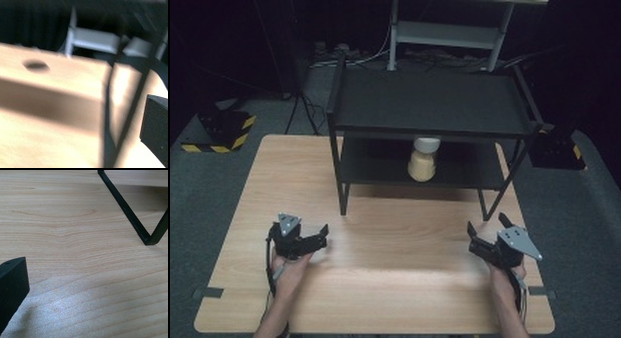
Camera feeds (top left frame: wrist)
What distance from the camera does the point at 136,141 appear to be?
0.26 metres

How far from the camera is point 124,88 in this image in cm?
38.2

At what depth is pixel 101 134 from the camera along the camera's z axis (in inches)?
9.87

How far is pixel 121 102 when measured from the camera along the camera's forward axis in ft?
1.09
